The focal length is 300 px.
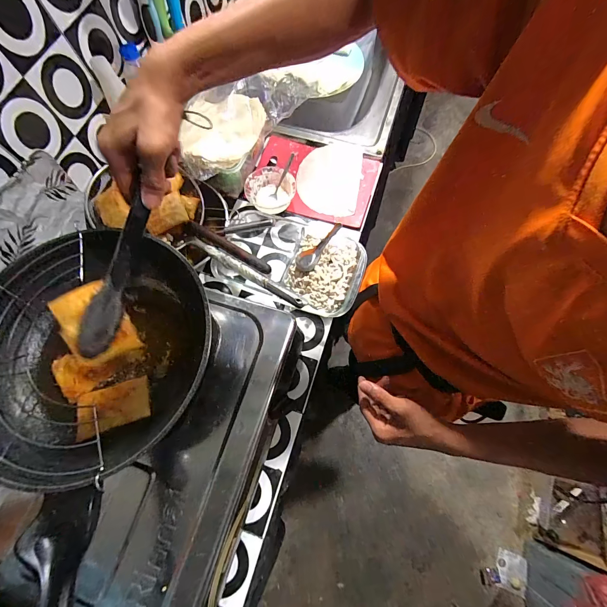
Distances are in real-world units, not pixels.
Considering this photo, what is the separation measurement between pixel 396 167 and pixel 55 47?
1484mm

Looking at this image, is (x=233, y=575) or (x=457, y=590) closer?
(x=233, y=575)

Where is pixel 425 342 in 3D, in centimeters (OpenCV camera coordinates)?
(16.4, 5.3, 40.6)

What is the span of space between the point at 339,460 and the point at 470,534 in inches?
19.98

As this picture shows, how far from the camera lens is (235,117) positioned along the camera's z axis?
1.938 feet

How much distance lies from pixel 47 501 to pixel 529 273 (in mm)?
490

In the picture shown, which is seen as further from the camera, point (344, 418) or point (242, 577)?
point (344, 418)

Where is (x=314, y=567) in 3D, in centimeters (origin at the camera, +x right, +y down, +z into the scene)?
(4.0, 96.4, 110.3)

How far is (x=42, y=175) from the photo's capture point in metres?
0.47

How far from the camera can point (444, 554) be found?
1.08 m

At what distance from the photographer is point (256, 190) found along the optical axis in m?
0.68

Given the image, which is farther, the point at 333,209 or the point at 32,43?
the point at 333,209

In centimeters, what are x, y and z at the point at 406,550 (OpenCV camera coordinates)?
(37.4, 90.1, 110.1)

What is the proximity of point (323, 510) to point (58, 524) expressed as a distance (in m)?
1.11

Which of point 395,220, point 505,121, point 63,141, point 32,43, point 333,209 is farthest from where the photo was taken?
point 395,220

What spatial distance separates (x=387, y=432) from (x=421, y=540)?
1.05 m

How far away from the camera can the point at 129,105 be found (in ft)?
0.86

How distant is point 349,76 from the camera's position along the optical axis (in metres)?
0.71

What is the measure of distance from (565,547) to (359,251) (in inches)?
45.79

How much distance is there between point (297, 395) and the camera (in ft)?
1.80

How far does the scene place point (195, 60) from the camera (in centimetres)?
27.1

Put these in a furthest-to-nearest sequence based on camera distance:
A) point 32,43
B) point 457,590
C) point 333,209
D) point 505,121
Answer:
point 457,590
point 333,209
point 32,43
point 505,121

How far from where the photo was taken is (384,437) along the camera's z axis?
0.38m
